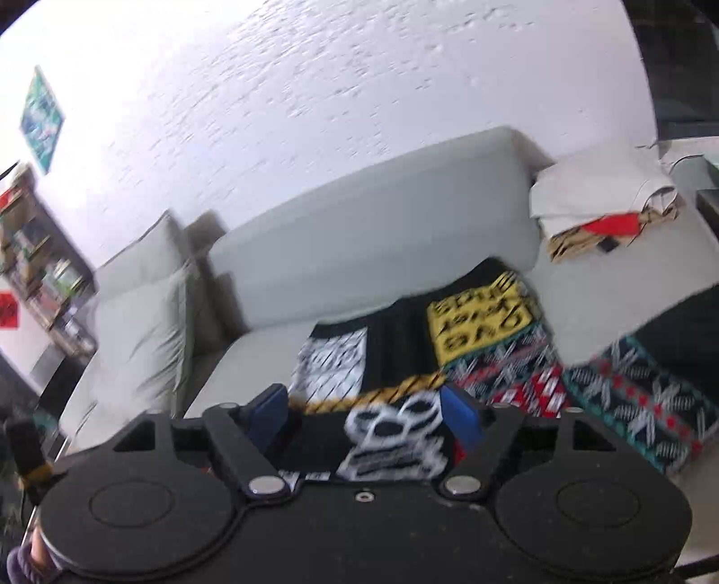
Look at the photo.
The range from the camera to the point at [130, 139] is 31.2 in.
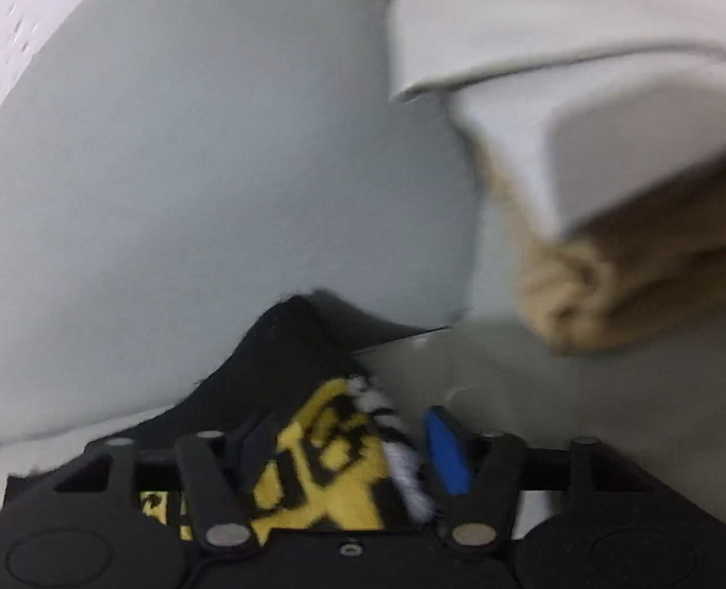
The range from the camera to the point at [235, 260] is 8.0 in.
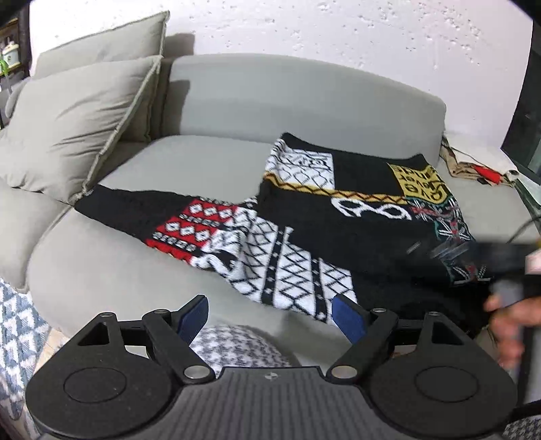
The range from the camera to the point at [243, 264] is 11.3 in.
